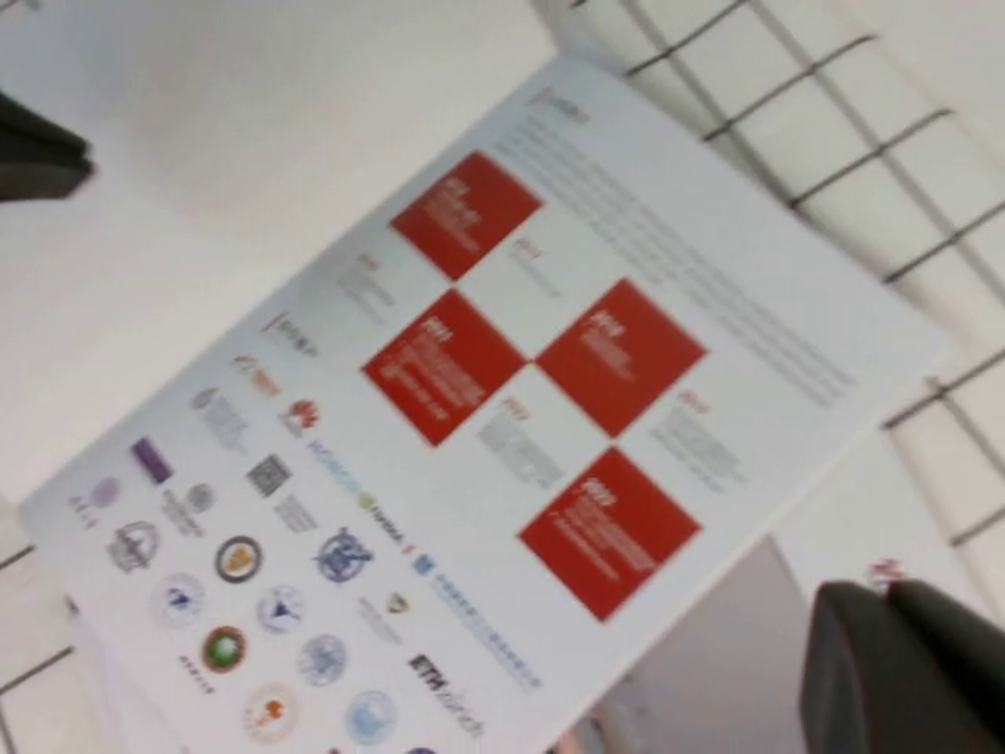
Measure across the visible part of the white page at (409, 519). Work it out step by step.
Physical span ≈ 29.8 cm
Edge pixels: (170, 721), (780, 209)
Span in the image = sqrt((780 - 170)^2 + (721 - 209)^2) = 796 px
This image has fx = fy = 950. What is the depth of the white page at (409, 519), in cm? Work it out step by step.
Distance = focal length * physical span / span in the image = 950 * 29.8 / 796 = 35.6 cm
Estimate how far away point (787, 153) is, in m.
0.393
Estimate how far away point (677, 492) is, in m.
0.346
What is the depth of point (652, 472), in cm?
34.9
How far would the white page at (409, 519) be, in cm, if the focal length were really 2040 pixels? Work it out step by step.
Distance = focal length * physical span / span in the image = 2040 * 29.8 / 796 = 76.4 cm
